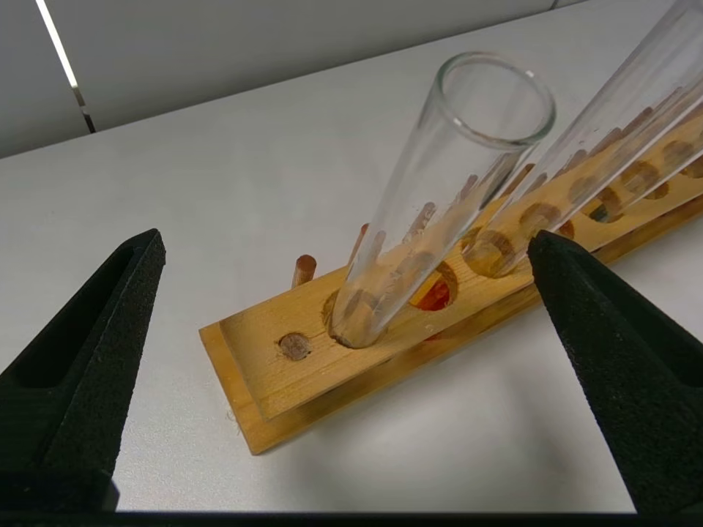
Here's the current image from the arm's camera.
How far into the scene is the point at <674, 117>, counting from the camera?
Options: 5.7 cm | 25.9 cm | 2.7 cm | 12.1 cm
12.1 cm

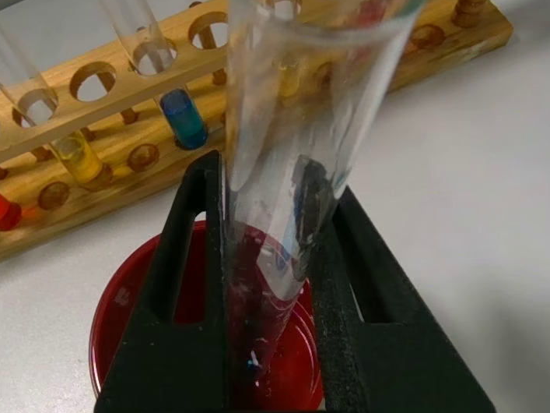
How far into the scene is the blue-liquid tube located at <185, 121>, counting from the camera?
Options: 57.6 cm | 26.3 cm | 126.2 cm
26.3 cm

